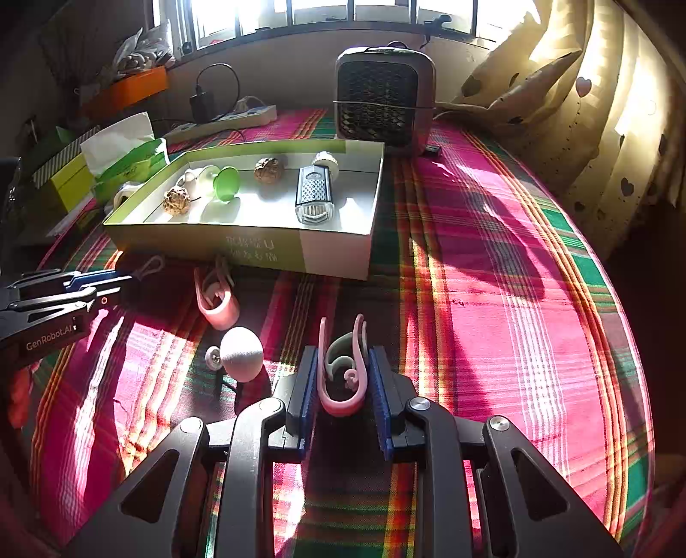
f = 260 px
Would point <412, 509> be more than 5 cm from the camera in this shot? Yes
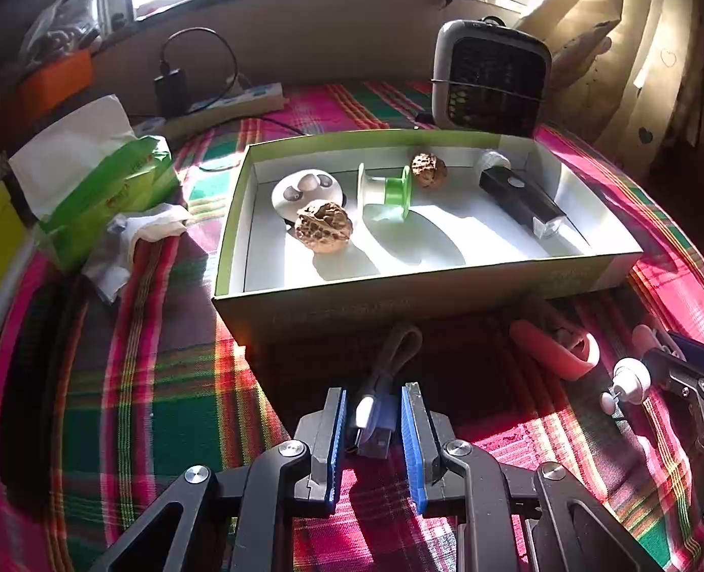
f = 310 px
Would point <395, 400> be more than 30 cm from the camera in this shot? No
